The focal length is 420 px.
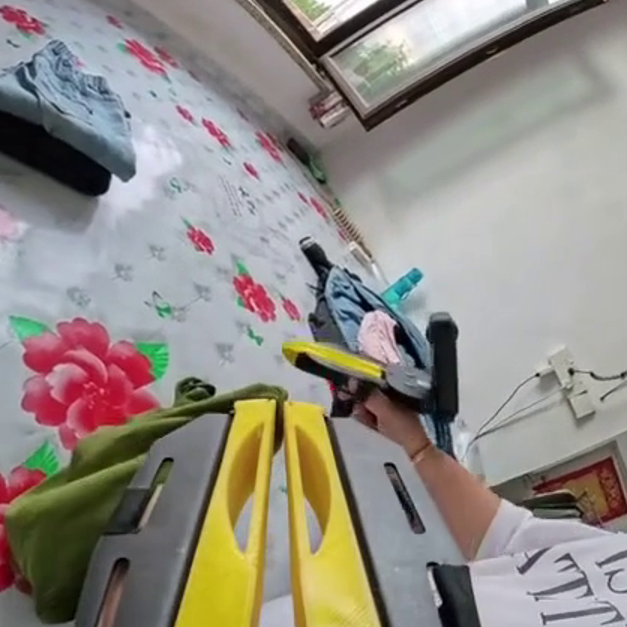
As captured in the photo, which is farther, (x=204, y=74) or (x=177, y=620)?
(x=204, y=74)

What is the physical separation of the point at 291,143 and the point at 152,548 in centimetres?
249.6

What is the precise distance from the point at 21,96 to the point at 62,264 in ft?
0.885

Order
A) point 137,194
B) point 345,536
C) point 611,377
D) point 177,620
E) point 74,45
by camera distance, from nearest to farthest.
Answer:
point 177,620 < point 345,536 < point 137,194 < point 74,45 < point 611,377

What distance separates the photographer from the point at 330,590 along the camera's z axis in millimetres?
63

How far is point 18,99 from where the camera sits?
497 millimetres

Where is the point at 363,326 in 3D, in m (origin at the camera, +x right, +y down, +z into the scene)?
(0.153, 0.036, 1.285)

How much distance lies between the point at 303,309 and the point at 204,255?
380 mm

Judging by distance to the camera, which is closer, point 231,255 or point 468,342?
point 231,255

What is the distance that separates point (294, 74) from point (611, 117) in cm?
158.4

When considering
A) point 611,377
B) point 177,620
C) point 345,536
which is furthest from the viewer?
point 611,377

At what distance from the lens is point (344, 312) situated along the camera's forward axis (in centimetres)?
129.8

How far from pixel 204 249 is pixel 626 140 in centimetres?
206.2

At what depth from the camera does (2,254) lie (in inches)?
18.01

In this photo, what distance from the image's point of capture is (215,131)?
1432 millimetres

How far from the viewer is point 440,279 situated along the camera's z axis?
6.810ft

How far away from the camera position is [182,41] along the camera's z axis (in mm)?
1617

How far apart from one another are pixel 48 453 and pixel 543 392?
6.215 ft

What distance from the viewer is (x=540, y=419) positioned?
1705 mm

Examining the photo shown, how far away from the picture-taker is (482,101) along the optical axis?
6.854ft

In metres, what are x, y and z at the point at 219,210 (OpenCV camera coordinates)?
(-0.241, -0.275, 1.092)

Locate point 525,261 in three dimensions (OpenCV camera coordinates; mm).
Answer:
(991, -273, 1873)

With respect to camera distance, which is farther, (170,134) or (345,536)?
(170,134)
